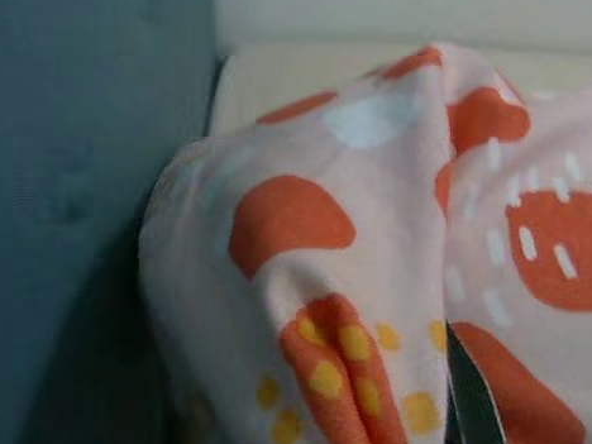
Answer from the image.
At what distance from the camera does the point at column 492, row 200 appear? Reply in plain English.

11.8 centimeters from the camera.

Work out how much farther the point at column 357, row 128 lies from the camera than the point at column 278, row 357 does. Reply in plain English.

3.9 centimeters farther.

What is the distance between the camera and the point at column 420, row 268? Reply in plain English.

Looks like 8.0 centimeters.

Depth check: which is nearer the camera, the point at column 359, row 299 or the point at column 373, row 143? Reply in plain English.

The nearer one is the point at column 359, row 299.

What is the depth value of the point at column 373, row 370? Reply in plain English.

Close to 6.6 centimeters.

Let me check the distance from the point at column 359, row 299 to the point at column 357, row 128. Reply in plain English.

Best guess: 4.7 centimeters.

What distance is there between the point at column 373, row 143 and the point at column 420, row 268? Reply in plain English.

Best guess: 3.4 centimeters.

